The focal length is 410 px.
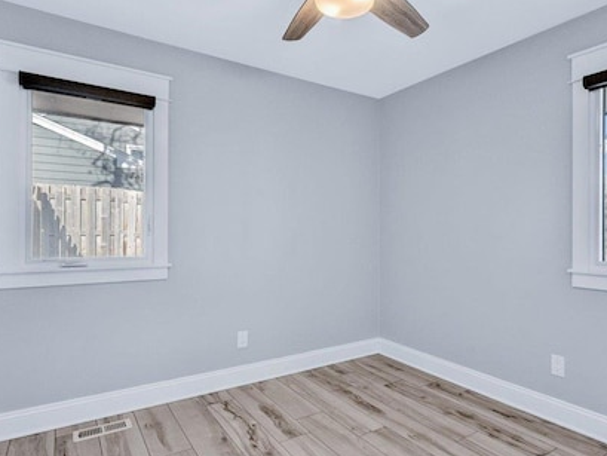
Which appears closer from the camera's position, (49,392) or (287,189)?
(49,392)

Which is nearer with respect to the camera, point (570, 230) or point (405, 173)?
point (570, 230)

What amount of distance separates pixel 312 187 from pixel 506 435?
236 cm

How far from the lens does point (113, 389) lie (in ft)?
9.33

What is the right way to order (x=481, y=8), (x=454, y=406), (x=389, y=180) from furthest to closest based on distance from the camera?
1. (x=389, y=180)
2. (x=454, y=406)
3. (x=481, y=8)

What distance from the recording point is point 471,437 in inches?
91.4

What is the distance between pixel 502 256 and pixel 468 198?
0.53 meters

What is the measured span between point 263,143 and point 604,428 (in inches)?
119

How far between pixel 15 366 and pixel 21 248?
0.68 m

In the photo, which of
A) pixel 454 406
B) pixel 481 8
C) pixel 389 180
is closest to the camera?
pixel 481 8

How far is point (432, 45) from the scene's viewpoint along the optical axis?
2.81 meters

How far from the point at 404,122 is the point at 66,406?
3.32m

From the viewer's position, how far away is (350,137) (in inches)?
152

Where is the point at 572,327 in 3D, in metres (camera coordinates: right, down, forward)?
(1.68, 0.62, 2.38)

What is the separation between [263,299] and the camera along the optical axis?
11.2 feet

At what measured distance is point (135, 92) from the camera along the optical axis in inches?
114

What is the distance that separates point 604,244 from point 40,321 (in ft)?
11.2

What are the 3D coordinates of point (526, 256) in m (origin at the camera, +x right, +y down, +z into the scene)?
(1.53, 0.19, 2.66)

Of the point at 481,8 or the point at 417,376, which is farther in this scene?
the point at 417,376

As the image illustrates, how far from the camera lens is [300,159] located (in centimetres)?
359

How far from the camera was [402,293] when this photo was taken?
3.72m

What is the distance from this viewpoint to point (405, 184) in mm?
3699

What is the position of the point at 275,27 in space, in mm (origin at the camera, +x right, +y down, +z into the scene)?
(-166, -1288, 2676)
